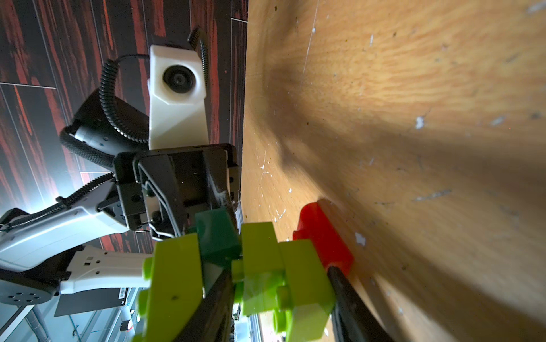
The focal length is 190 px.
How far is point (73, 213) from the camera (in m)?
0.241
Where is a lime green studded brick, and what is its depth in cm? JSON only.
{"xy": [260, 267], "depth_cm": 8.7}
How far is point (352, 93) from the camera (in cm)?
9.8
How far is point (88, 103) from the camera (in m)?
0.181
